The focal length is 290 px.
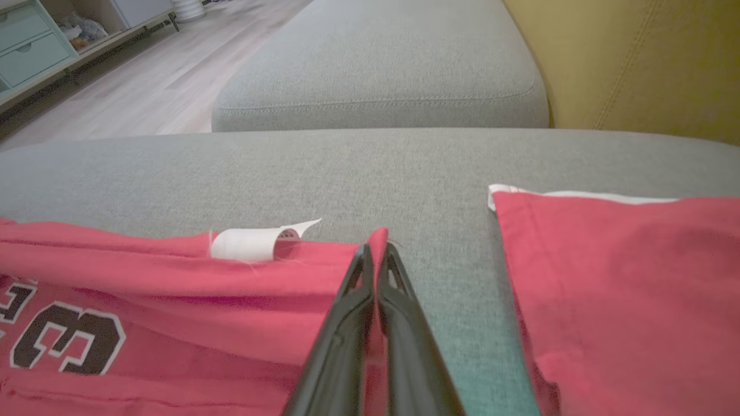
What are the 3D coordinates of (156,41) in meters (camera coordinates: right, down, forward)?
(-1.740, -1.360, 2.404)

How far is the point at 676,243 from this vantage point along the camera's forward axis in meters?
0.12

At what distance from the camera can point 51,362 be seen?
0.459 feet

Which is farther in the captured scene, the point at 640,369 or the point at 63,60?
the point at 63,60

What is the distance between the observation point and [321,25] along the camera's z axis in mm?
630

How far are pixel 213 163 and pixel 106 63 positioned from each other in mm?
2811

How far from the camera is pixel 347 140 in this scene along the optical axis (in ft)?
0.96

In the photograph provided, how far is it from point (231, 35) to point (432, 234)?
8.371 feet

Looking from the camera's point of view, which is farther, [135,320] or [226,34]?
[226,34]

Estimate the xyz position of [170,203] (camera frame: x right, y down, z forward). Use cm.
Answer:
(-16.5, -0.4, 23.8)

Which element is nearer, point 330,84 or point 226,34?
point 330,84

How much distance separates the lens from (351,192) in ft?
0.73

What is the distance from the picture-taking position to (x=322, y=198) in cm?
22.0

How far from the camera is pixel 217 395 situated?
4.71 inches

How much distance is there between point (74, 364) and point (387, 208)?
0.20 m

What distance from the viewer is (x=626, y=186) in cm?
20.6

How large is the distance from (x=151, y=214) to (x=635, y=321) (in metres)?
0.30

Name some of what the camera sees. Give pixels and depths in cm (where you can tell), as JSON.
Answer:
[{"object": "white label", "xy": [248, 242]}, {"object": "pale green cabinet", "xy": [24, 49]}, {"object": "yellow backrest", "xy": [642, 60], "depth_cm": 30.1}]
